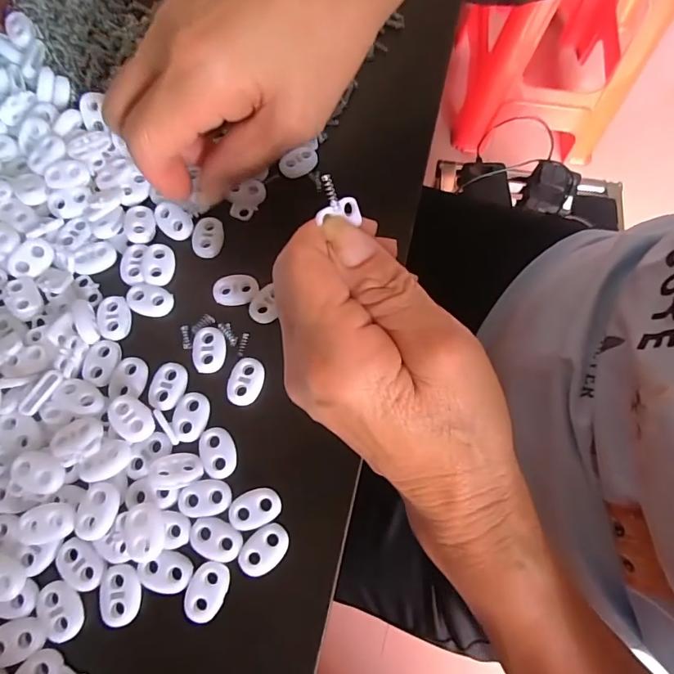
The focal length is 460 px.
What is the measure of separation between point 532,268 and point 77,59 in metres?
0.354

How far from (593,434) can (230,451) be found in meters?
0.190

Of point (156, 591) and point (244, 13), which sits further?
point (156, 591)

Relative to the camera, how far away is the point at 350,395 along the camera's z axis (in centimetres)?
14.6

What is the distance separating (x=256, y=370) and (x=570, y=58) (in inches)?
60.97

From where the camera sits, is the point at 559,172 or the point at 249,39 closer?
the point at 249,39

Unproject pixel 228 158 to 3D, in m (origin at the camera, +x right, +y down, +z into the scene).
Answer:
(-0.048, -0.080, 0.206)

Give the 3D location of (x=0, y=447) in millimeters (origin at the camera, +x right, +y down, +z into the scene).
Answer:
(-149, 49, 205)

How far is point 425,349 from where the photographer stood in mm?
146

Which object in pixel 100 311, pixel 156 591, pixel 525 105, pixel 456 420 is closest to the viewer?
pixel 456 420

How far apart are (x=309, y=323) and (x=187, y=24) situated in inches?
4.60

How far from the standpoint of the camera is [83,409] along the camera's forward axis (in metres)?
0.205

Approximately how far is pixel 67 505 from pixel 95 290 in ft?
0.339

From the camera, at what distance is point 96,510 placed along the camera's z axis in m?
0.193

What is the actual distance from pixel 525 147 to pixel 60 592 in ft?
4.543

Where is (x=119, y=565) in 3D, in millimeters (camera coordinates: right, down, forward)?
(-91, 95, 192)

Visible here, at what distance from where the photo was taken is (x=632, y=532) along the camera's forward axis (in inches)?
8.94

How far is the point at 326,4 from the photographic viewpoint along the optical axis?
16.9 centimetres

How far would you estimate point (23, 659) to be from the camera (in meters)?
0.181

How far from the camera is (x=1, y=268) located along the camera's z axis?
0.228 meters

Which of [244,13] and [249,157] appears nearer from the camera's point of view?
[244,13]

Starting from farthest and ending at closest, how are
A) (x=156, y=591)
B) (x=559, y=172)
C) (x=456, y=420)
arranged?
(x=559, y=172) → (x=156, y=591) → (x=456, y=420)

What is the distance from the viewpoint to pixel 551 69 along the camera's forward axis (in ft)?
4.465
